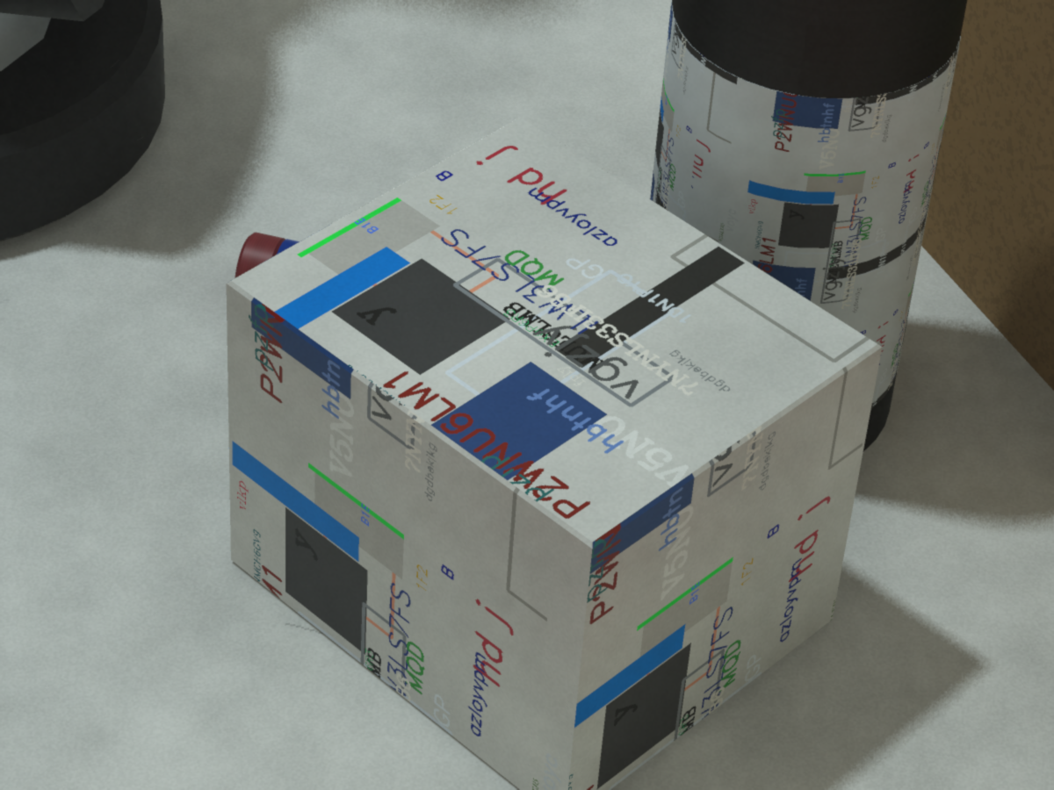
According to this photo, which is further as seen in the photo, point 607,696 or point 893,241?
point 893,241

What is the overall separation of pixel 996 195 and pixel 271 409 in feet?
0.72

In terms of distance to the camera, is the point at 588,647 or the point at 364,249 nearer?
the point at 588,647

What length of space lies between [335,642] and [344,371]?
86 mm

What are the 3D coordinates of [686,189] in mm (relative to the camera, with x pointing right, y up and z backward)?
(38, 49, -689)

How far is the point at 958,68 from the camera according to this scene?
764mm

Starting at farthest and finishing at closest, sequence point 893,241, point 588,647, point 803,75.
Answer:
point 893,241 > point 803,75 > point 588,647

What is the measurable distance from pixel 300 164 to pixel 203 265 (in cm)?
5.2

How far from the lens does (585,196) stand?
0.67m

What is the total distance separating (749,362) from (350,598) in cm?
11.0

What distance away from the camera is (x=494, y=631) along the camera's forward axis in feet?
2.06

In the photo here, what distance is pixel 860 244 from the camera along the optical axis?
686mm

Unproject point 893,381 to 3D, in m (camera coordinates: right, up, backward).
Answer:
(0.093, 0.003, -0.739)

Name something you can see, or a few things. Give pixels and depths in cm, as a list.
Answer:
- box (543, 456): 60.5 cm

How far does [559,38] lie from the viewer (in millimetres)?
870

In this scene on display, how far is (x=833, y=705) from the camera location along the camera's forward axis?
67.7 centimetres

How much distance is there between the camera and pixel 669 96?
2.247ft

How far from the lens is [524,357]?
24.70 inches
